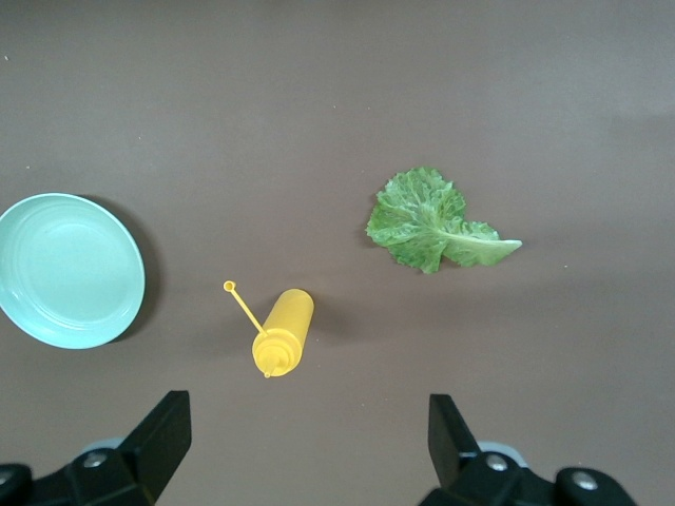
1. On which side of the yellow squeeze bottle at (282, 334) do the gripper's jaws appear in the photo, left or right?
right
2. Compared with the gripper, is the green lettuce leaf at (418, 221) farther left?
no
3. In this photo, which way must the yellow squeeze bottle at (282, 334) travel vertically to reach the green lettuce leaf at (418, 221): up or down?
up
